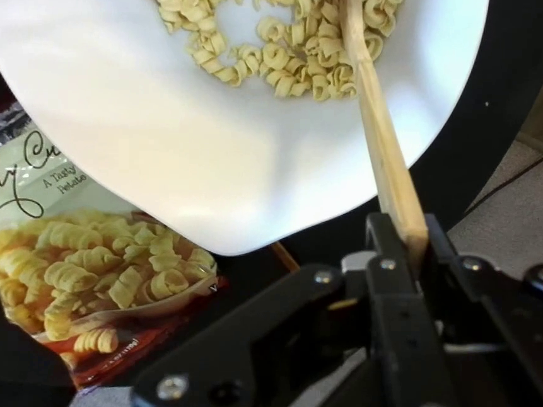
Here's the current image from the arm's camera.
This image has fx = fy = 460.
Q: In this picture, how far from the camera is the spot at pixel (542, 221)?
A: Depth: 126.2 cm.
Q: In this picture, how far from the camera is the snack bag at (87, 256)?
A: Depth: 47.2 cm.
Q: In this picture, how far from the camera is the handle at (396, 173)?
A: Depth: 16.8 cm.
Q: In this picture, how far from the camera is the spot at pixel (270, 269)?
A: Depth: 53.0 cm.
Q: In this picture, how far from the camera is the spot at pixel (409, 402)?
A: Depth: 6.9 cm.
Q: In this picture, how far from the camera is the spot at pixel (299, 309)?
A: Depth: 10.7 cm.
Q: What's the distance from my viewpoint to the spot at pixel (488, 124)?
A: That's 42.7 cm.
